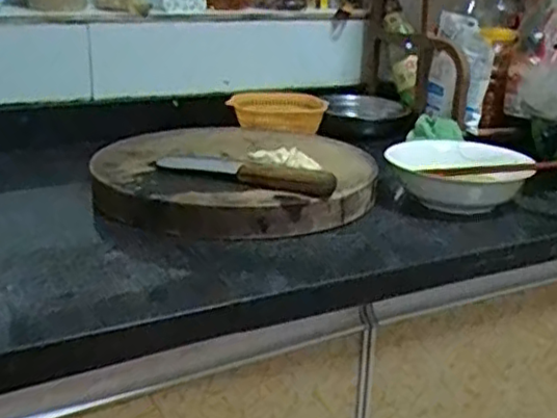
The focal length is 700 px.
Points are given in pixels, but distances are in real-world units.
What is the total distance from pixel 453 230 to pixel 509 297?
11.6 centimetres

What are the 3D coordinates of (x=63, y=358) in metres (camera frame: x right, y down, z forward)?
(-0.164, 0.114, 0.537)

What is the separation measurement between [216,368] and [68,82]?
25.76 inches

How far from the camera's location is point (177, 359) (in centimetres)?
58.9

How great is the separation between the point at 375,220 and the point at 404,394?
0.196 meters

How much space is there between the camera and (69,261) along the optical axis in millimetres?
635

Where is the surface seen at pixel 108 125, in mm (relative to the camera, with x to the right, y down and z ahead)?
(-243, -120, 1002)

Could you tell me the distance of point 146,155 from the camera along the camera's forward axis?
0.806 meters

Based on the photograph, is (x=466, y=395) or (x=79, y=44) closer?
(x=466, y=395)

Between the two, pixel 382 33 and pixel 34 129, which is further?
pixel 382 33

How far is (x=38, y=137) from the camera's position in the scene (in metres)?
0.974

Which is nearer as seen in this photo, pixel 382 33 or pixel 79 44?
pixel 79 44

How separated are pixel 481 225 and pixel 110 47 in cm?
62.5

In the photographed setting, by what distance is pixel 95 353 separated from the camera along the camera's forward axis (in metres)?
0.547

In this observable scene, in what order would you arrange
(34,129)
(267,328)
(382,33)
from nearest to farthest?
(267,328) < (34,129) < (382,33)

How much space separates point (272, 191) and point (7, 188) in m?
0.447

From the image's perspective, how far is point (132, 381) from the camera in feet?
1.901

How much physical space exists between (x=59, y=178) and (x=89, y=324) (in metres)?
0.484

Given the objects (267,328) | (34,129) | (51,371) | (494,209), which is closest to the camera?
(51,371)

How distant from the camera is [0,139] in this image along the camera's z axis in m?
0.934

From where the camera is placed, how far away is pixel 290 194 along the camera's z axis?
0.701 meters

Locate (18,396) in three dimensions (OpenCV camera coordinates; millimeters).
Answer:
(-199, 143, 538)

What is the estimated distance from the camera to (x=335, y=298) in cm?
62.1
